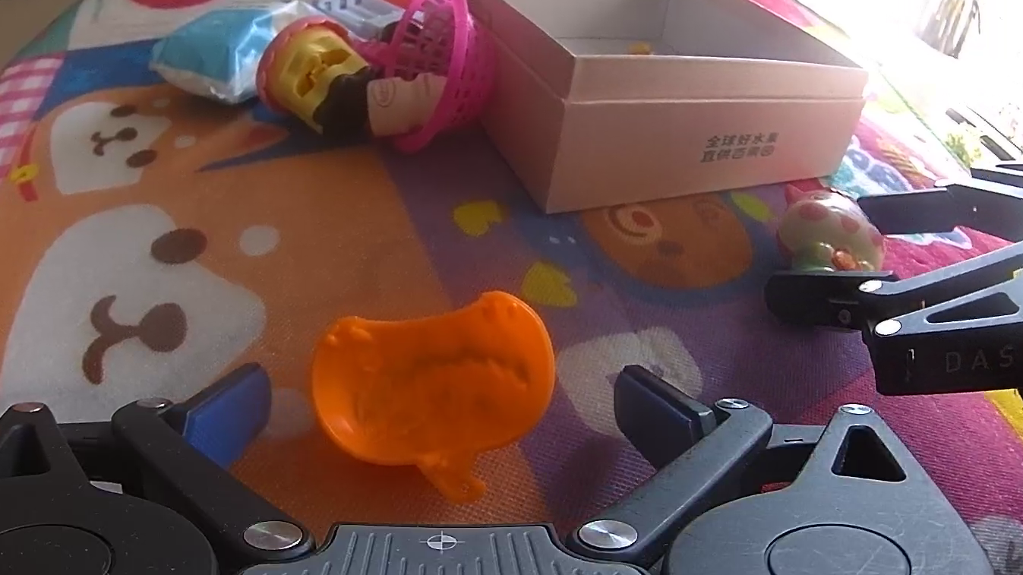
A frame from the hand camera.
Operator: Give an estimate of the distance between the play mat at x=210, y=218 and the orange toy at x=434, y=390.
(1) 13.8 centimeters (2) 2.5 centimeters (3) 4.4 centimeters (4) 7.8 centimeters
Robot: 1
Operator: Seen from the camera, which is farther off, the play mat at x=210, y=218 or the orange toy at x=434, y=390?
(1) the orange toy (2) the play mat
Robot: 2
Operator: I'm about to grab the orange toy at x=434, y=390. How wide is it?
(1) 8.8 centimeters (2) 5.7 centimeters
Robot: 2
